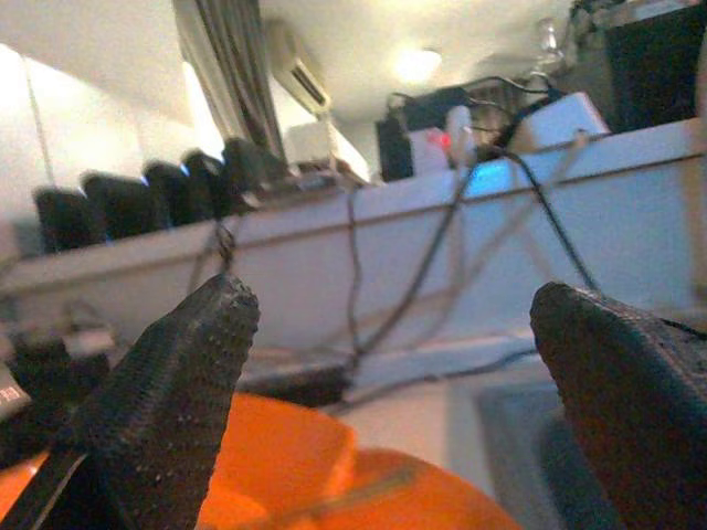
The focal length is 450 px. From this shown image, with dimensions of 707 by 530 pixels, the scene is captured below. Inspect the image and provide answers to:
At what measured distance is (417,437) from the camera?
0.402m

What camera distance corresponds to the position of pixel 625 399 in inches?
2.70

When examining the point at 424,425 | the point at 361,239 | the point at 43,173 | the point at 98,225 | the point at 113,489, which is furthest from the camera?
the point at 43,173

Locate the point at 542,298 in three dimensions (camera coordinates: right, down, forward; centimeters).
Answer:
(4.0, 0.8, 9.6)

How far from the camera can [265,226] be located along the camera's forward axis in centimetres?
53.7

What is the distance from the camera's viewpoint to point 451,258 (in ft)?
1.636

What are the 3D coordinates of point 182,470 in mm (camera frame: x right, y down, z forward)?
(-26, 32, 68)

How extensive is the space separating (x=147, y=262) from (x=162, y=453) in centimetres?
57.8

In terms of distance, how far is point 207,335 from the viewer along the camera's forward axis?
7.8 cm

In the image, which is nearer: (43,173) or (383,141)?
(383,141)

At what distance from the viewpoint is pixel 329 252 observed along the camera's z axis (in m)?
0.526

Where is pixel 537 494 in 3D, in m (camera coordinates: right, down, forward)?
(0.120, 0.153, 0.293)

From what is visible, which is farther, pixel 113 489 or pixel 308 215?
pixel 308 215

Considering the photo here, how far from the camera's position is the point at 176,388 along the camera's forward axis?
0.217ft

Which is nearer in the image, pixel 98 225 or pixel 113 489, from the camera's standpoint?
pixel 113 489

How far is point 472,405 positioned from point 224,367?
15.72 inches

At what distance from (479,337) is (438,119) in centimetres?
27.0

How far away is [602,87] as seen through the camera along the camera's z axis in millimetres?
600

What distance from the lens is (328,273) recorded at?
0.528m

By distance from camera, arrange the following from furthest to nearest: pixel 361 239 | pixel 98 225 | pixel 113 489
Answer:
pixel 98 225 > pixel 361 239 > pixel 113 489

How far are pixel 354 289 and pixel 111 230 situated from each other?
0.380 m

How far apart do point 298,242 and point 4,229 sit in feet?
1.539
